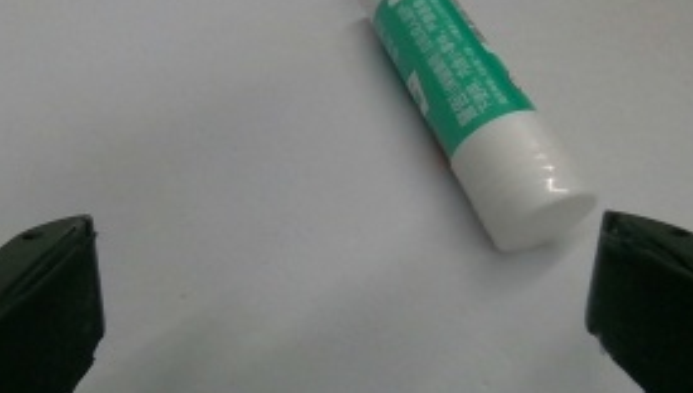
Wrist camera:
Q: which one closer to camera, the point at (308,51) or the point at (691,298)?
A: point at (691,298)
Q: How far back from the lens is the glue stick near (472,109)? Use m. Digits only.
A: 0.142
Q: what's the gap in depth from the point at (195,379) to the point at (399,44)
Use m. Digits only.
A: 0.043
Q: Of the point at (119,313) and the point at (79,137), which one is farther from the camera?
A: point at (79,137)
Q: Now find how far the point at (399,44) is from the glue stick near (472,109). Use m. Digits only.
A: 0.034
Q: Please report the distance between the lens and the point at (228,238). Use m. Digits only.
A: 0.138
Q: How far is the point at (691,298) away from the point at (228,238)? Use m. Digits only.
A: 0.098
